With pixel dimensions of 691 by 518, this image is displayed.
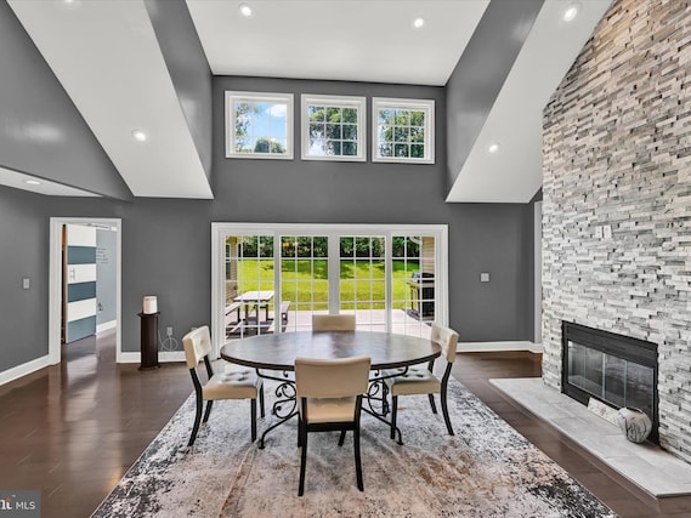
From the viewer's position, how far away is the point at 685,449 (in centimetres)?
272

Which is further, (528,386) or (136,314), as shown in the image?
(136,314)

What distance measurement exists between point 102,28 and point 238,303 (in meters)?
3.69

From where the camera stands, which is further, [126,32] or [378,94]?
[378,94]

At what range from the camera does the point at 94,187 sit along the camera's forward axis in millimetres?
4522

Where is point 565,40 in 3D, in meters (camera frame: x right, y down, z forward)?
(2.11, -2.10, 3.71)

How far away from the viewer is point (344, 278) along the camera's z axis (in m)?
5.89

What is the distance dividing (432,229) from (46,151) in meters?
4.82

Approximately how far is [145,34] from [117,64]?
443mm

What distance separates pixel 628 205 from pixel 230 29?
15.0ft

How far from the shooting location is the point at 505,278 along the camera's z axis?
612 centimetres

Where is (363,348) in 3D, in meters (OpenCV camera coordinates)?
(0.15, 0.73, 3.16)

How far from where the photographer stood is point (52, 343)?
17.4ft

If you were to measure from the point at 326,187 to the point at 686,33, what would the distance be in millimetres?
4114

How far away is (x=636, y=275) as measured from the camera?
3.11m

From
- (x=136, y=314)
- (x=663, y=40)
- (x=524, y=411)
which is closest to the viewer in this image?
(x=663, y=40)

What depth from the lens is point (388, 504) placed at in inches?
90.4

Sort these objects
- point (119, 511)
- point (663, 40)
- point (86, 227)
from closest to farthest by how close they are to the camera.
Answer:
point (119, 511), point (663, 40), point (86, 227)

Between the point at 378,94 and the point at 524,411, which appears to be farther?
the point at 378,94

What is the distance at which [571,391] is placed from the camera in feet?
13.1

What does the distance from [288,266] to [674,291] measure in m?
4.45

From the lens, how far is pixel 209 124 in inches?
212

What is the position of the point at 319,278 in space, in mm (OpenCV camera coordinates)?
(-389, 295, 5863)
